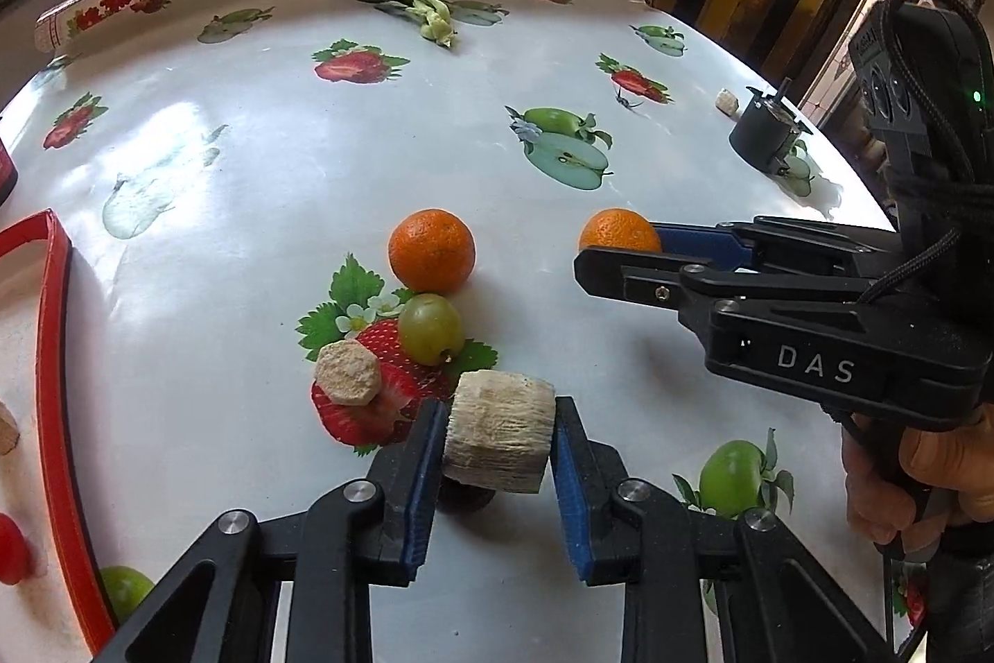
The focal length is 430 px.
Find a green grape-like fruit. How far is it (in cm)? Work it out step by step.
Position in the image: (432, 330)
Endpoints: (409, 299), (448, 358)
Size in pixels = √((448 − 409)² + (358 − 299)²) = 71 px
Physical size ≈ 2.6 cm
Depth = focal length × physical size / size in pixels = 430 × 2.6 / 71 = 15.7 cm
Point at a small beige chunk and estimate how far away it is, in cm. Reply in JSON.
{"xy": [348, 374], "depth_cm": 14.1}
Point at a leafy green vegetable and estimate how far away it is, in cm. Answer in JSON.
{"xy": [422, 9], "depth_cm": 33.3}
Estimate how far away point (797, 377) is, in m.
0.08
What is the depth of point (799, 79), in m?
1.73
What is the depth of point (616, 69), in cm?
38.1
